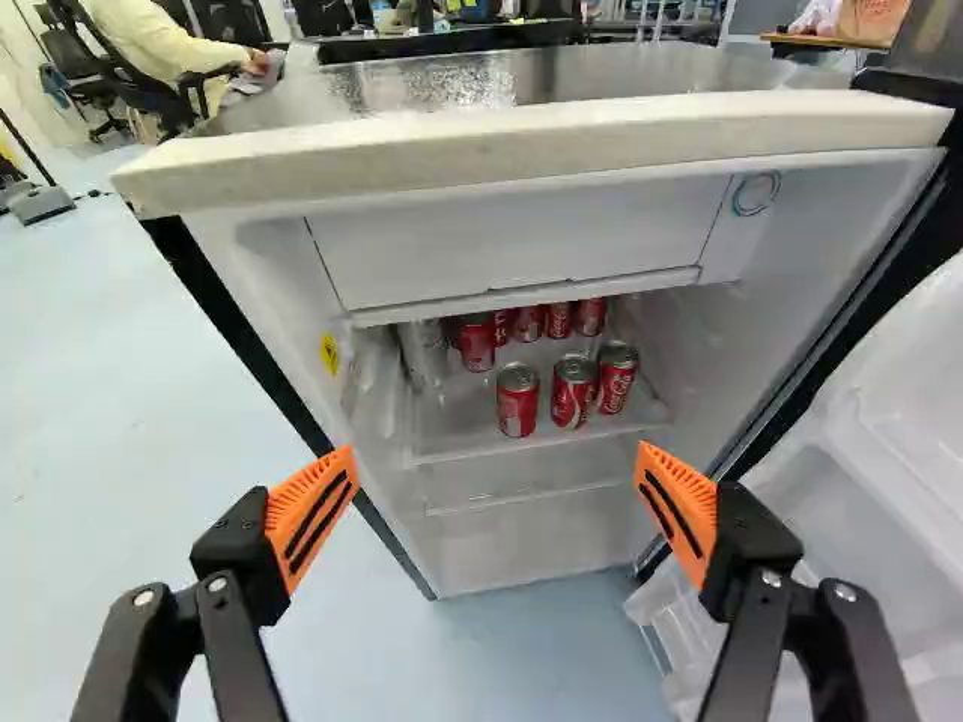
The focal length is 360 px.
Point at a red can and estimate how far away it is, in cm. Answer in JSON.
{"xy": [516, 397], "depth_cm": 45.6}
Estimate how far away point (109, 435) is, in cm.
106.8
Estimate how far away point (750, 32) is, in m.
2.193
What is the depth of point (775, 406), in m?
0.356
